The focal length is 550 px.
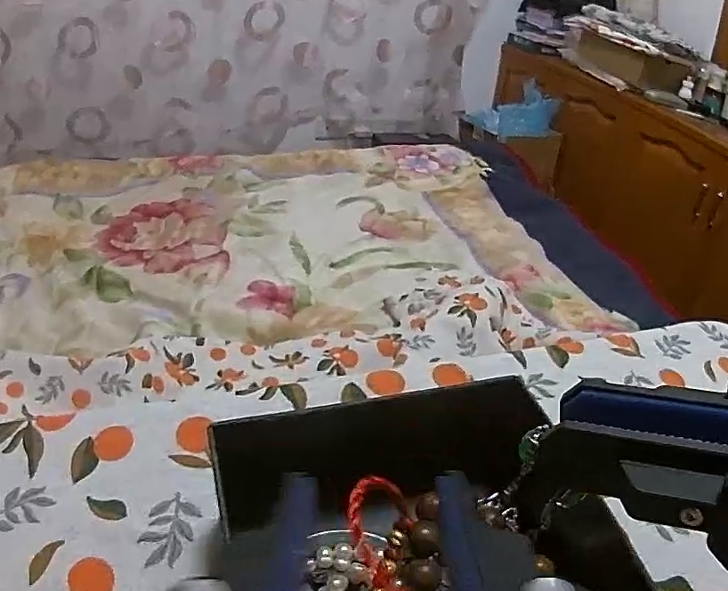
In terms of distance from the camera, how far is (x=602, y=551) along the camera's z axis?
6.64 inches

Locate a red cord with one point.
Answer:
(361, 496)

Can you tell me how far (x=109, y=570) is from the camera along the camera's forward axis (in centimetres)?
18.6

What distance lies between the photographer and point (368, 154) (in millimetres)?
1355

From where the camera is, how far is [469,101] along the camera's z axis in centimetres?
218.6

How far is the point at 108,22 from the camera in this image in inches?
60.67

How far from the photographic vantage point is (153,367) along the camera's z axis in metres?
0.60

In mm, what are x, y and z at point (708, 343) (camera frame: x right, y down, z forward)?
(267, 31, 364)

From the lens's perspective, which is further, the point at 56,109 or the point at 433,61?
the point at 433,61

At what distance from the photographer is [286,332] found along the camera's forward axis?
757mm

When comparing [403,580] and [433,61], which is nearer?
[403,580]

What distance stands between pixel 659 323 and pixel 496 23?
1.63 meters

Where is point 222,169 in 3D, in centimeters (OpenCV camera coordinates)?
(-32.5, -29.4, 121.3)

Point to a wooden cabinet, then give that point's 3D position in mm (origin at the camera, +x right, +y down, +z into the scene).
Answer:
(691, 174), at (922, -366, 1337)

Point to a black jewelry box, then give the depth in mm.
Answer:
(361, 450), 210 mm

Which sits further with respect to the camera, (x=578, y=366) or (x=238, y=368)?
(x=238, y=368)

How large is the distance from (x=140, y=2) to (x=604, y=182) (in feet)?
5.46

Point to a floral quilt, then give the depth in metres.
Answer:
[219,237], 0.977 metres

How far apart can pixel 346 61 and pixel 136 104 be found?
0.77m

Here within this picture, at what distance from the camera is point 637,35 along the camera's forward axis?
1452 mm

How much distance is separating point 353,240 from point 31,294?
0.58 metres
